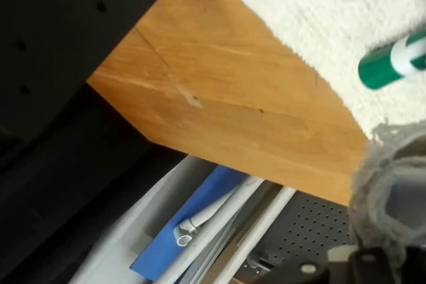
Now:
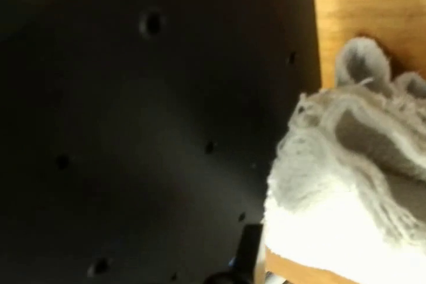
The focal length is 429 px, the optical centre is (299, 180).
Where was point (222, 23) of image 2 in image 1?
out of view
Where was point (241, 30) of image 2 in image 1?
out of view
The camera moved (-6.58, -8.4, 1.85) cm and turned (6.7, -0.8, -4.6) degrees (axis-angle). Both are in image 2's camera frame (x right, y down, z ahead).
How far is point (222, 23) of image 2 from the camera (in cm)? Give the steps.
In image 1: out of view, so can't triangulate
Depth by eye ≈ 12.8 cm
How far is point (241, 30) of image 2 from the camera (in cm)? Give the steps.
In image 1: out of view, so can't triangulate
Depth by eye ≈ 13.6 cm
